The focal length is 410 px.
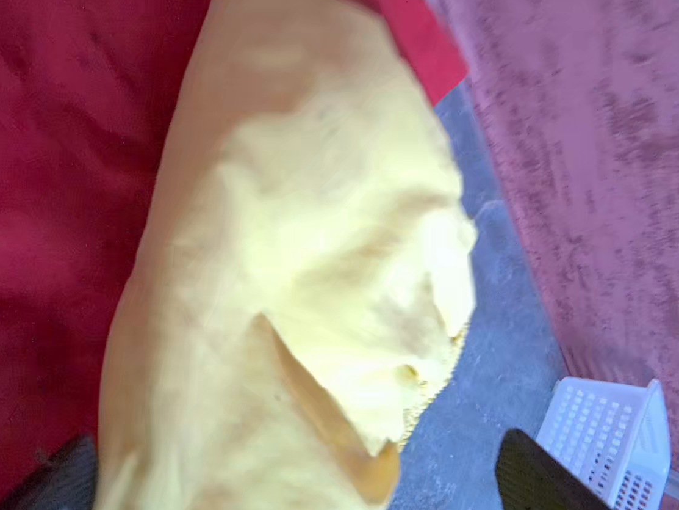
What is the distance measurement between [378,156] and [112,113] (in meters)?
0.106

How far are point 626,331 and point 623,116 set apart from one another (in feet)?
1.038

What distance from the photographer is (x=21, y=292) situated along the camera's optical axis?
138mm

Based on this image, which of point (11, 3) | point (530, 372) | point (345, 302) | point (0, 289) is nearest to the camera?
point (11, 3)

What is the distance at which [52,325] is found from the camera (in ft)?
0.487

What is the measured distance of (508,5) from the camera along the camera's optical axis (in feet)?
1.010

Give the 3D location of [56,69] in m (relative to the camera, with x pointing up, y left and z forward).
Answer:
(0.058, 0.095, 0.124)

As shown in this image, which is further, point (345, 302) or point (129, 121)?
point (345, 302)

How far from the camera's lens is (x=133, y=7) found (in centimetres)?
13.6

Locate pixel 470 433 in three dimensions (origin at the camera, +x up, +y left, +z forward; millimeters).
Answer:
(-182, -140, 489)

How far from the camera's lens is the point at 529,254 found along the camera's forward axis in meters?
0.540

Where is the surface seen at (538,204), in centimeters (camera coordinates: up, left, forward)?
(5.2, -20.9, 46.3)

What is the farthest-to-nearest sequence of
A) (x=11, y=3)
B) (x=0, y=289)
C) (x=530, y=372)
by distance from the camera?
(x=530, y=372) > (x=0, y=289) > (x=11, y=3)

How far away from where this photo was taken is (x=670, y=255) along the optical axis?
1.360ft

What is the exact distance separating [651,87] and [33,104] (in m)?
0.369

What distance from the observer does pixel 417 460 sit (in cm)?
41.8

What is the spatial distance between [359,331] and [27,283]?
0.133m

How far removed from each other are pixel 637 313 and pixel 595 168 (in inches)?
8.46

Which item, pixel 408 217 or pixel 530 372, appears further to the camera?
pixel 530 372

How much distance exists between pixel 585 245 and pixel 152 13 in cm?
47.0

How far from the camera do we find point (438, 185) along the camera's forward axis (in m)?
0.210

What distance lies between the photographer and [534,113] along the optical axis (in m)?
0.373

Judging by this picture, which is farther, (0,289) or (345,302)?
(345,302)
